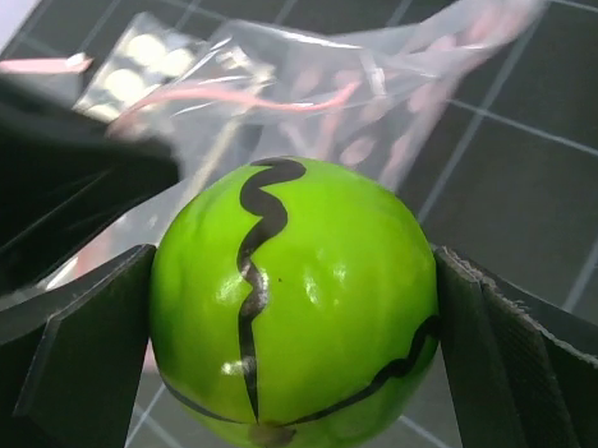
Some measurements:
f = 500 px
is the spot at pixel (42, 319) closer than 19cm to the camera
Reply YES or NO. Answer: YES
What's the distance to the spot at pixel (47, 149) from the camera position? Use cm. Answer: about 15.4cm
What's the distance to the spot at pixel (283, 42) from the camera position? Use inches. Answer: about 17.2in
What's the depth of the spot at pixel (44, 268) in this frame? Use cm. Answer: about 18.0cm
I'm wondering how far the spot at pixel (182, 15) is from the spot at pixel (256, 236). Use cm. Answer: about 45.1cm
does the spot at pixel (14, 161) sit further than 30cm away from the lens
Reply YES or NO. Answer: NO
